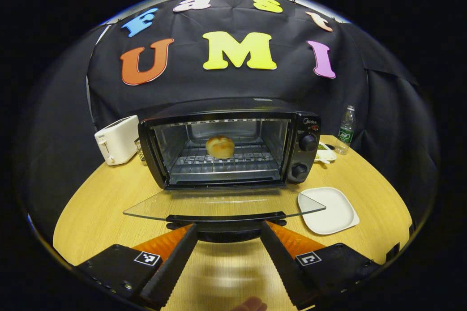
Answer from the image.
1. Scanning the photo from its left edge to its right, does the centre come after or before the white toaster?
after
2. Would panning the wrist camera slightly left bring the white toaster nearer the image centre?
yes
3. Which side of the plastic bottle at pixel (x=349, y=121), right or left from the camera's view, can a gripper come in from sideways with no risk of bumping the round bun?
right
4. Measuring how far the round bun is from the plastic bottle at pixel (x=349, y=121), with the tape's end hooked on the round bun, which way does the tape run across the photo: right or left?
right
